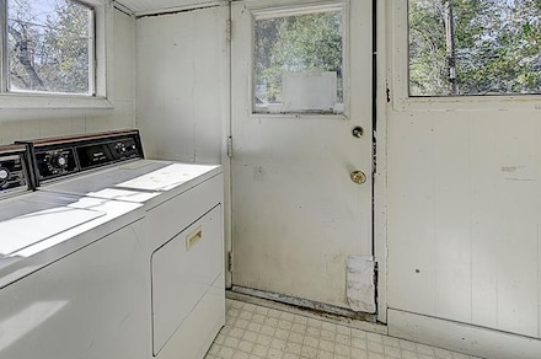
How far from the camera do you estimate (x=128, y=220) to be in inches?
43.4

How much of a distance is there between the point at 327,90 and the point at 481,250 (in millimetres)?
1158

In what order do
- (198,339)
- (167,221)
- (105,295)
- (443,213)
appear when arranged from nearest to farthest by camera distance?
(105,295) < (167,221) < (198,339) < (443,213)

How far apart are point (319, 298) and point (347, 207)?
0.60 metres

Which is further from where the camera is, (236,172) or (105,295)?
(236,172)

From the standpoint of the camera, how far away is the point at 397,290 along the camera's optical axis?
7.16ft

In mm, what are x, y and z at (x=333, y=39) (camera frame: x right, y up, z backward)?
(365, 831, -2121)

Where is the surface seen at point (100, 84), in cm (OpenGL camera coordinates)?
(-107, 60, -208)

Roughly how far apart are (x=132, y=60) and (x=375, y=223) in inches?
75.9

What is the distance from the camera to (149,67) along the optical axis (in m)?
2.39

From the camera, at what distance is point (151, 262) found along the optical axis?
1.27 meters

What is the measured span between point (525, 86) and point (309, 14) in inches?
46.3

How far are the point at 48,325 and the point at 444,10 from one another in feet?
7.42

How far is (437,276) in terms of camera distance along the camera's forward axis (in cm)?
211

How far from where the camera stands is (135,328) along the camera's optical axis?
1.17 metres

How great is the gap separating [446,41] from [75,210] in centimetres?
200

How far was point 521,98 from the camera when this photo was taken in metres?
1.89

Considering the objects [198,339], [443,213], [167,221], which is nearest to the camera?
[167,221]

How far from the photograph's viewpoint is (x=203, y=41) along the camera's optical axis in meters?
2.28

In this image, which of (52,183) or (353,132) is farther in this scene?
(353,132)

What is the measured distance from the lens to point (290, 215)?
7.54 feet

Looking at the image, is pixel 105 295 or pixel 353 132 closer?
pixel 105 295

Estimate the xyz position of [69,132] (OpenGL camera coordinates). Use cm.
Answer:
(-113, 26, -185)
